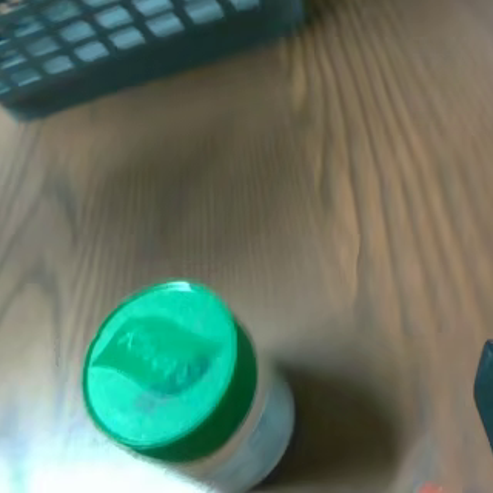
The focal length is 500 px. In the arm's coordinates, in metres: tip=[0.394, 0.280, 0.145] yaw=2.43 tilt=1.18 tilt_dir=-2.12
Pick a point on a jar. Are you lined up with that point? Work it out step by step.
Jar: pixel (190, 401)
Where the gripper would land, going straight down: below the picture
Gap right in the picture ≈ -0.035 m
Gap up in the picture ≈ 0.028 m
Picture right, in the arm's axes = (cos(yaw), sin(yaw)) = (cos(2.43), sin(2.43)) = (-0.757, 0.653)
Picture up, in the arm's axes = (-sin(yaw), cos(yaw)) = (-0.653, -0.757)
Move = gap right × picture right + gap up × picture up = -0.035 × (-0.757, 0.653) + 0.028 × (-0.653, -0.757) = (0.008, -0.044) m
Target = tip + move = (0.394, 0.280) + (0.008, -0.044) = (0.402, 0.236) m
Distance to move = √(0.008² + (-0.044)²) = 0.045 m
Lined up (within 0.02 m)? 0.045 ≥ 0.02, so no
